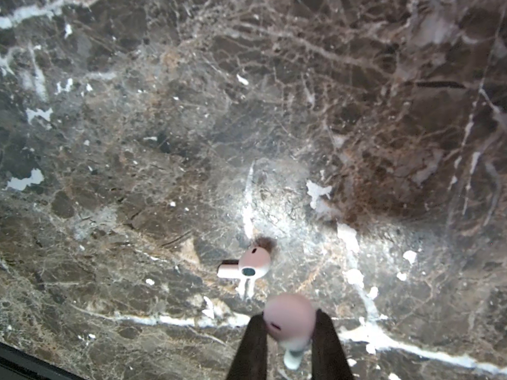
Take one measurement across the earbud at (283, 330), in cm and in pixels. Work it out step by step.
Physical size ≈ 1.4 cm
Opposite edges: (266, 328), (312, 334)
Size in the image = √((312 - 266)² + (334 - 328)²) = 46 px
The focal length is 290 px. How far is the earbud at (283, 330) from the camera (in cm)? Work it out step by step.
Depth = focal length · physical size / size in the image = 290 · 1.4 / 46 = 8.8 cm
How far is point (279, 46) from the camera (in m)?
0.12
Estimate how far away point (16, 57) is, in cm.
15.4
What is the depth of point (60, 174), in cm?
16.7
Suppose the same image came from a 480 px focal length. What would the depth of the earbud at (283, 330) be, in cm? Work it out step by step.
Depth = focal length · physical size / size in the image = 480 · 1.4 / 46 = 14.6 cm
